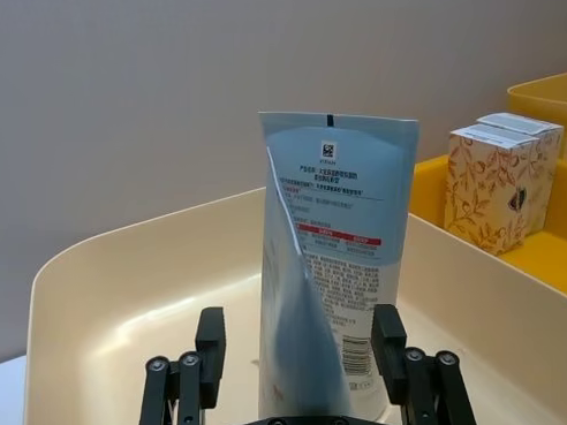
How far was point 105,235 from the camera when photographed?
1.114 ft

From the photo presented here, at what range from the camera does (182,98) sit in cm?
33.6

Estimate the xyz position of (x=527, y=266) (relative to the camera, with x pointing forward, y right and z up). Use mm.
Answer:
(375, 204, -45)

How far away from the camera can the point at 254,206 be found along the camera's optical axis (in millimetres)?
384

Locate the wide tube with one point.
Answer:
(287,293)

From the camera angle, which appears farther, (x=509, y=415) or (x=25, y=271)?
(x=25, y=271)

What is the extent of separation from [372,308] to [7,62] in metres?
0.262

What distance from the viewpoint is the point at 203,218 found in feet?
1.215

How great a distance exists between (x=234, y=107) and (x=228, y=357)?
0.617 feet

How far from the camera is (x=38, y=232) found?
12.75 inches

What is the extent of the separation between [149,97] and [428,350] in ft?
0.852

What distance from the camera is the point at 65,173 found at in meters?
0.319

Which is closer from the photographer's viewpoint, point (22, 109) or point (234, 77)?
point (22, 109)

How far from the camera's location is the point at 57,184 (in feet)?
1.046

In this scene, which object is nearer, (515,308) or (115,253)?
(515,308)

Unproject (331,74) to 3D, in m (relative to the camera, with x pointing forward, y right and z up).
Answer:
(0.380, 0.039, 0.113)

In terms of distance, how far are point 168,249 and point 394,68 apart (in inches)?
9.81

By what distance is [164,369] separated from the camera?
0.152m
